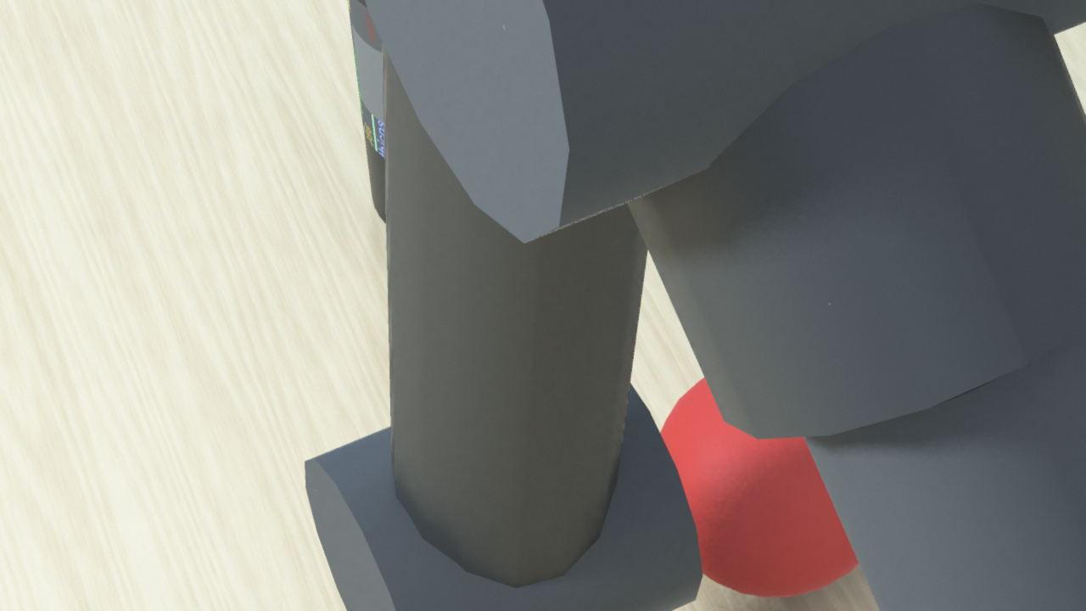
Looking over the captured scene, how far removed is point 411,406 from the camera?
61.8 cm

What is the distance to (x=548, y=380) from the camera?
1.923 ft

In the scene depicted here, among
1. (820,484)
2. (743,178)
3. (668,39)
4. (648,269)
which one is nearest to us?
(668,39)

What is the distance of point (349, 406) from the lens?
3.061 ft

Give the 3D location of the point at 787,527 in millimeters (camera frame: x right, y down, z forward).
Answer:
(78, 70, 824)

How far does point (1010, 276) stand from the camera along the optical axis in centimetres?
31.6

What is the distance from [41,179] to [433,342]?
465 millimetres

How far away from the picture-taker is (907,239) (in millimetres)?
313

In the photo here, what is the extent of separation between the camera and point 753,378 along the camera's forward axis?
32.9cm

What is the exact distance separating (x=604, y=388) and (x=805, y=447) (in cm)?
23.1

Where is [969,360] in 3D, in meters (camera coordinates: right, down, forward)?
(0.052, 0.007, 0.317)

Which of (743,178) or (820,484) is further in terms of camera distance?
(820,484)

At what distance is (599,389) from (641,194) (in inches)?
11.40

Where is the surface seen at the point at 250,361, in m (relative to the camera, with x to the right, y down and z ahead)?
(-0.107, 0.021, 0.948)

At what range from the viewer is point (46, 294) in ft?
3.19

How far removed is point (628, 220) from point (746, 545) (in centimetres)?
29.9

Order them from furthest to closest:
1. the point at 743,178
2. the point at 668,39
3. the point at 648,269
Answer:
the point at 648,269 > the point at 743,178 > the point at 668,39

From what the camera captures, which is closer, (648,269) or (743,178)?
(743,178)

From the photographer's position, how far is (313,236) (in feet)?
3.24

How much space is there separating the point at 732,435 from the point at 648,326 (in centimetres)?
13.0

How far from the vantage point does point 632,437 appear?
685mm

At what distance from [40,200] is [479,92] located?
2.321ft
